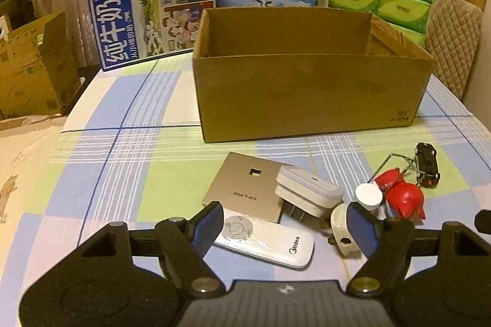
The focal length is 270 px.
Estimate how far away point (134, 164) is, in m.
0.326
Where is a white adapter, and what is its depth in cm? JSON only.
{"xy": [316, 196], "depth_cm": 25.0}
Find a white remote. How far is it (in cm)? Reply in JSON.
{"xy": [261, 239], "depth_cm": 25.1}
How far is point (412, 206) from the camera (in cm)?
26.2
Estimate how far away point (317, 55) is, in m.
0.306
